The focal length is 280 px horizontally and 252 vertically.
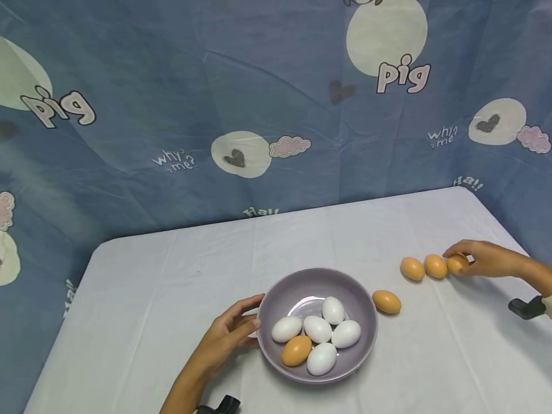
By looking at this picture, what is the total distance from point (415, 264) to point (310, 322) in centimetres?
25.5

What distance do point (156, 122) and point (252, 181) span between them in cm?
23.1

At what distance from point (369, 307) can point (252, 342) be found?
22.2cm

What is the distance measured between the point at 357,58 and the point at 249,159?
30.3 centimetres

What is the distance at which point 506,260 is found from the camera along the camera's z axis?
402 mm

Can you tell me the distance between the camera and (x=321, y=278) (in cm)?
49.8

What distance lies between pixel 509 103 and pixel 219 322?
0.757 m

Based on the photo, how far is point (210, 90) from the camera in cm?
49.9

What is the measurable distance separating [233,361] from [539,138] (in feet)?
2.553

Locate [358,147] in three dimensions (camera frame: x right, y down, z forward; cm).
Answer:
(19.4, -15.7, 63.8)

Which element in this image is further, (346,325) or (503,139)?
(503,139)

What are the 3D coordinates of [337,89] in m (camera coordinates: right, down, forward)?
(0.122, -0.257, 0.536)

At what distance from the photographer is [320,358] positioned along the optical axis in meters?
0.454

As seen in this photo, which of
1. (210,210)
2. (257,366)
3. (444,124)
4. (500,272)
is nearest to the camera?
(500,272)

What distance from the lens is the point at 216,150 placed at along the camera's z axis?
0.598 metres

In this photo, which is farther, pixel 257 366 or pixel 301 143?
pixel 301 143

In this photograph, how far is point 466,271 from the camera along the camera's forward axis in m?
0.481

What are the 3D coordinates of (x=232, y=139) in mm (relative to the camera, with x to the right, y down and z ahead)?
(-83, -147, 562)

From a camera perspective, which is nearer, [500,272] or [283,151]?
[500,272]

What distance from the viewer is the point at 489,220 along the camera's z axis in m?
0.627

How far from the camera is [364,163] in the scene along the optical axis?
2.198 feet

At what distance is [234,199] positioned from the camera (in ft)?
2.370

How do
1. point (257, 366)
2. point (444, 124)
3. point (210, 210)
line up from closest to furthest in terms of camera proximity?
point (257, 366) → point (444, 124) → point (210, 210)
